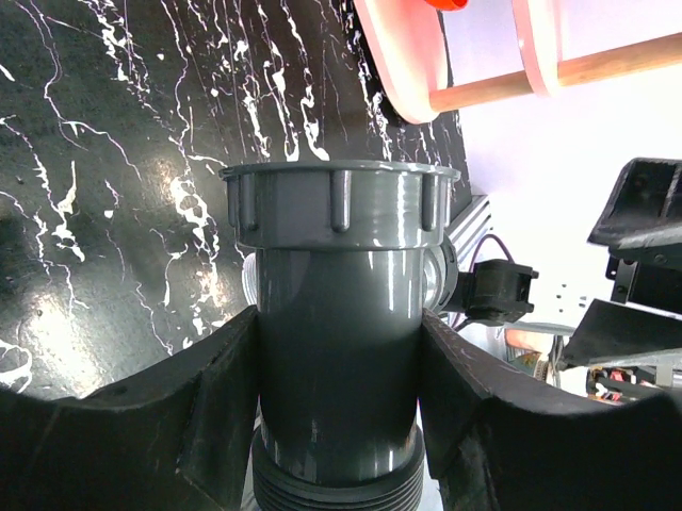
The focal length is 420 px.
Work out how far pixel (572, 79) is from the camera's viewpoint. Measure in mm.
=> Pixel (572, 79) is at a depth of 481 millimeters.
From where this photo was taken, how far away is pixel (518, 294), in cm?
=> Looking through the camera, pixel (518, 294) is about 54.8 centimeters away.
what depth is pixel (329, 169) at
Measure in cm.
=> The distance between the lens and pixel (329, 169) is 9.7 centimeters.
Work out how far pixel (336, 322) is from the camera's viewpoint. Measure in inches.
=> The range from the camera to pixel (336, 322) is 4.1 inches.
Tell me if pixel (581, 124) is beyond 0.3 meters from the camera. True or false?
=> true
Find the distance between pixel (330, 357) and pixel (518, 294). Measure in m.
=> A string stretched from pixel (330, 357) to pixel (518, 294) would measure 0.500 meters.
